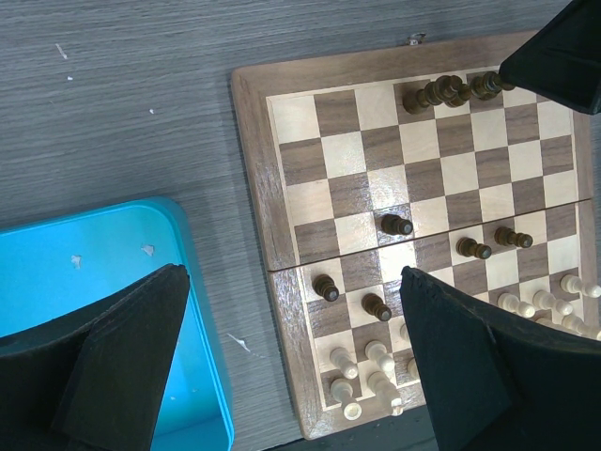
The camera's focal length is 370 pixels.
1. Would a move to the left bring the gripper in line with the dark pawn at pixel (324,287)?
no
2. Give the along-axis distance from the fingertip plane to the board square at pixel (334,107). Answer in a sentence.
Looking down the gripper's axis, the fingertips are behind the board square at pixel (334,107) by 15.1 cm.
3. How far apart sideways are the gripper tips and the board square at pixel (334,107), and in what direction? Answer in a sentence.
The lateral shift required before the jaws line up with the board square at pixel (334,107) is 2.8 cm right.
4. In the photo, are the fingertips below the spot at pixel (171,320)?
No.
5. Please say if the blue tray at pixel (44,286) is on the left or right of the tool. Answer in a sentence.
Relative to the end effector, the blue tray falls on the left.
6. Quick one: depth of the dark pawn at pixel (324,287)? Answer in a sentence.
From where the picture was taken, the dark pawn at pixel (324,287) is about 26.3 cm away.
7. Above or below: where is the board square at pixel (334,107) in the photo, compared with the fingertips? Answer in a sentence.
The board square at pixel (334,107) appears above the fingertips in the photo.
